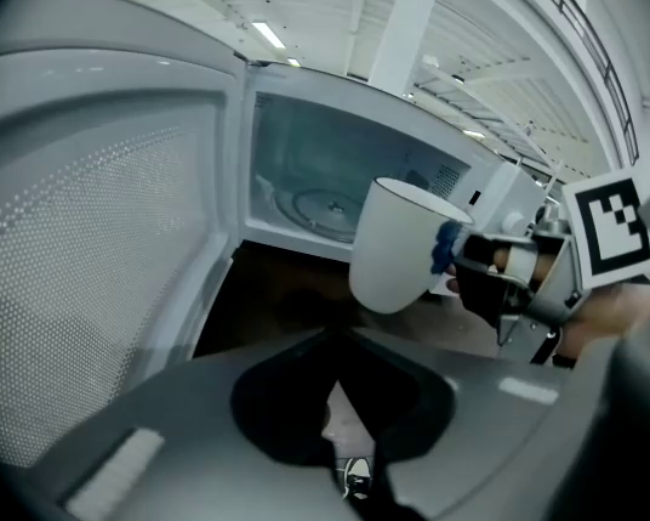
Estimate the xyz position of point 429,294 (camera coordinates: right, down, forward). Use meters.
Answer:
(0.181, 0.062, 0.289)

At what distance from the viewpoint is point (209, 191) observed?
15.4cm

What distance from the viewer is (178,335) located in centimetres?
12.9

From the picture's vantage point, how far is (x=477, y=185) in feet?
0.605

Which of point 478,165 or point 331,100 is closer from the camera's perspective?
point 331,100

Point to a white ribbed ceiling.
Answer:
[314,4]

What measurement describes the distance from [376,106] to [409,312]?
26.7cm

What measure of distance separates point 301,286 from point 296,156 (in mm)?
326

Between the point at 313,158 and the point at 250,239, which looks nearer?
the point at 250,239

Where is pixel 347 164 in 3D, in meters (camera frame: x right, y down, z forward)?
(0.053, -0.235, 0.410)

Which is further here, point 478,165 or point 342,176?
point 342,176

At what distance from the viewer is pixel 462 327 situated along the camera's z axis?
0.252 metres

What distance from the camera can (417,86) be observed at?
3.645ft

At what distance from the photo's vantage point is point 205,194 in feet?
0.494

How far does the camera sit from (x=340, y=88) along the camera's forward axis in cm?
13.3

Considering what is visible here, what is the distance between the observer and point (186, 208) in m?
0.132

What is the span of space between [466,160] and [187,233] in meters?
0.312

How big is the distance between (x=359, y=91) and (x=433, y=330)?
1.031ft
